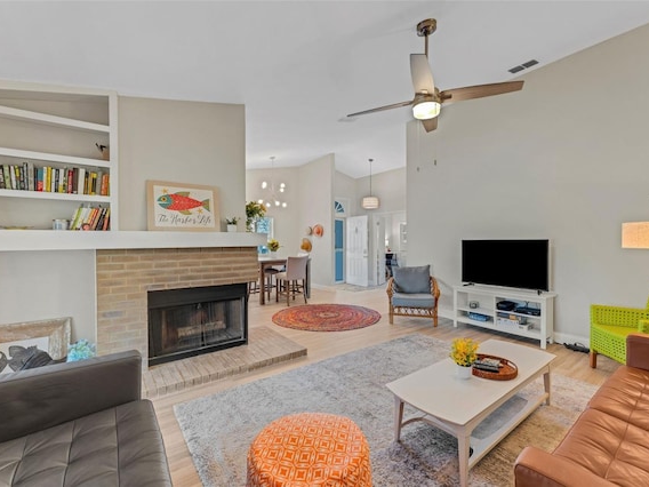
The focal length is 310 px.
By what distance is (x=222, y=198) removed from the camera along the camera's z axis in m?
3.60

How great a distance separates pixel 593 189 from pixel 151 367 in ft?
16.7

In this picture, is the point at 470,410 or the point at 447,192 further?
the point at 447,192

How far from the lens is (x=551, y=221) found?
378 cm

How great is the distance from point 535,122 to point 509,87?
2.05 m

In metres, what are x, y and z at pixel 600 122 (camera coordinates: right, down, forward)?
(3.10, -1.35, 3.37)

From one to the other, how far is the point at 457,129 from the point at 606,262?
8.69ft

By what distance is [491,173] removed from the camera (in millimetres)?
4363

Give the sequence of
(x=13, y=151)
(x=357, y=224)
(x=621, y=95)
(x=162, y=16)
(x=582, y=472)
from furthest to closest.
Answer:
(x=357, y=224) > (x=621, y=95) > (x=13, y=151) > (x=162, y=16) > (x=582, y=472)

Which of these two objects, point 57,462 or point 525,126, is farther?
point 525,126

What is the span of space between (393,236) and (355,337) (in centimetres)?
551

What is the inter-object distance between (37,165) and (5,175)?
10.2 inches

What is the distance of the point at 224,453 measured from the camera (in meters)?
1.93

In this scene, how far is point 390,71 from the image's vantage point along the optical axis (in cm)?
347

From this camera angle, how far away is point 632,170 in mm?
3159

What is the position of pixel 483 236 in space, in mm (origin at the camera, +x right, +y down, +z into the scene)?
(2337, -109, 4459)

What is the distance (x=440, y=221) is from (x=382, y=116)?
1.97 m

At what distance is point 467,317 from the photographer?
454 centimetres

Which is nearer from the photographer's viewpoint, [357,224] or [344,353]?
[344,353]

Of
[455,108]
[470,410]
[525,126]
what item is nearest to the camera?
[470,410]

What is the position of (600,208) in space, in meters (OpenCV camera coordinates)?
(3.11, -0.39, 3.38)

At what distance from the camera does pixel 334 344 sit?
150 inches

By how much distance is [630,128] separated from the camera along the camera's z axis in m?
3.17
